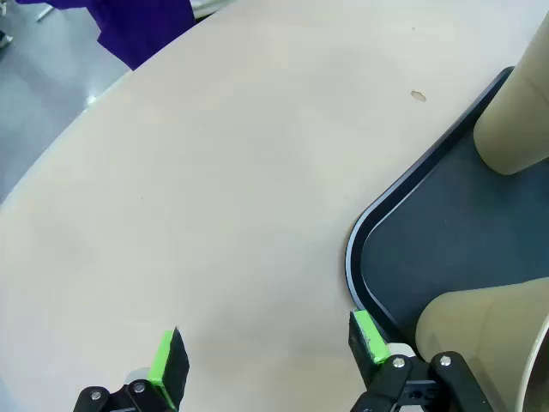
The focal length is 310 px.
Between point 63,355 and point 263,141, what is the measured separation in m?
0.30

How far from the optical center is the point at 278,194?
25.5 cm

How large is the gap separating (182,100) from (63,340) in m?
0.28

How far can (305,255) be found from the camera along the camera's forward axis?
243 millimetres

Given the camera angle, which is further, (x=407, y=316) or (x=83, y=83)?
(x=83, y=83)

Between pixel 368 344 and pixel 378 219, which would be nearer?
pixel 368 344

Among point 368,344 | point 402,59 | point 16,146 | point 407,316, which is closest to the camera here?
point 368,344

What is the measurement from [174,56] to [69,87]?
1.62m

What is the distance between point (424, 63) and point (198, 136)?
0.23 m

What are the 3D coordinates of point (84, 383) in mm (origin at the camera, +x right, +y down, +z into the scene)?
(-192, 178, 242)

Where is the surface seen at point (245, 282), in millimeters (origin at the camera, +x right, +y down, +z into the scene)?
(-21, 59, 244)

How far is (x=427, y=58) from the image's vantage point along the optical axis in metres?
0.26

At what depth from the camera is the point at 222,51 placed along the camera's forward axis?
0.29 metres

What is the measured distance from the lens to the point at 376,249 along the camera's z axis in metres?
0.24

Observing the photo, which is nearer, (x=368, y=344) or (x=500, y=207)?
(x=368, y=344)

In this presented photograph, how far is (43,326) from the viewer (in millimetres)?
257

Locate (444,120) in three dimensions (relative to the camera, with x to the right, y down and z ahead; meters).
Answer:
(0.160, -0.082, 0.250)

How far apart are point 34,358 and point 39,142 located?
1.60 metres

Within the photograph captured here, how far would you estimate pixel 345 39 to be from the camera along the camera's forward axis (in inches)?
10.87

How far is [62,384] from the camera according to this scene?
244 mm

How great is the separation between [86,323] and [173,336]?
20.4 cm

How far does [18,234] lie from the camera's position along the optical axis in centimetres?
28.1

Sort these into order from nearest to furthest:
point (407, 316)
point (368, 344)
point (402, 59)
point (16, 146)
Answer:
point (368, 344) → point (407, 316) → point (402, 59) → point (16, 146)
